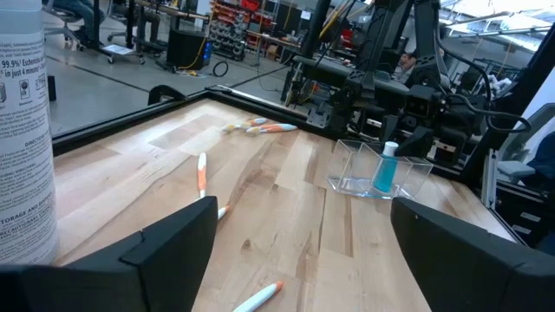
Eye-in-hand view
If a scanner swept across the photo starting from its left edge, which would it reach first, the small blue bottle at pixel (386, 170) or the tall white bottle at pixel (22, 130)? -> the tall white bottle
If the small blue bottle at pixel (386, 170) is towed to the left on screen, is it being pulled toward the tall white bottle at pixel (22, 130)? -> yes
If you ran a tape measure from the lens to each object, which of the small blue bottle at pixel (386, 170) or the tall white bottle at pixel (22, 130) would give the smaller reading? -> the tall white bottle
